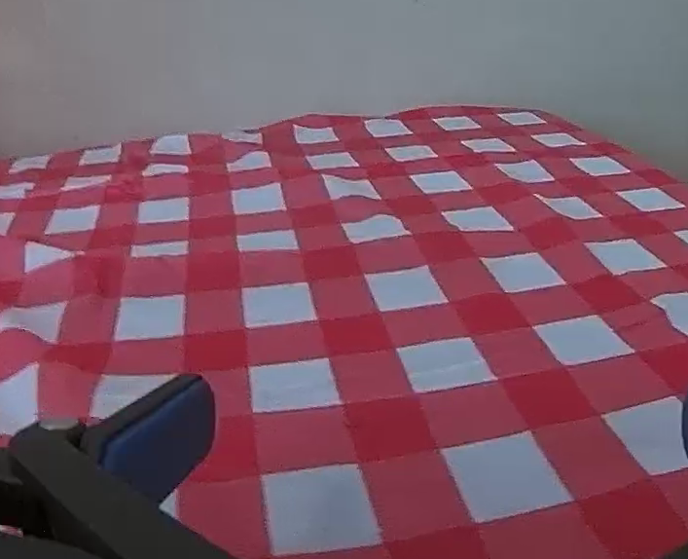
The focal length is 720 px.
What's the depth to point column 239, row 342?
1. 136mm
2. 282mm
2.
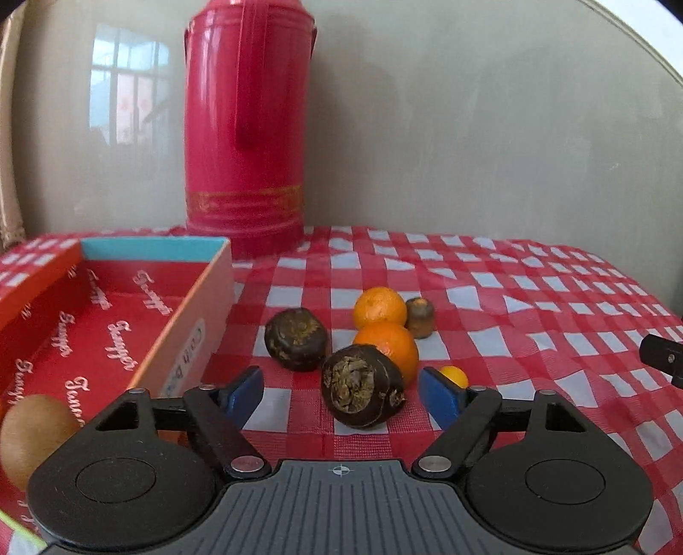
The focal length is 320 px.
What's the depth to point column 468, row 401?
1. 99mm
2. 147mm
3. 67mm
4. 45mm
1.
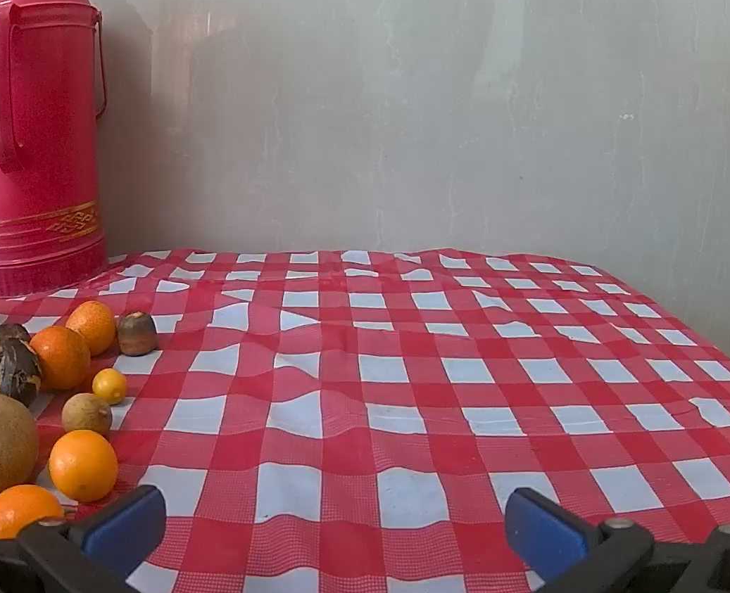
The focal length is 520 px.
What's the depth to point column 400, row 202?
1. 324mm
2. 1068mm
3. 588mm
3.
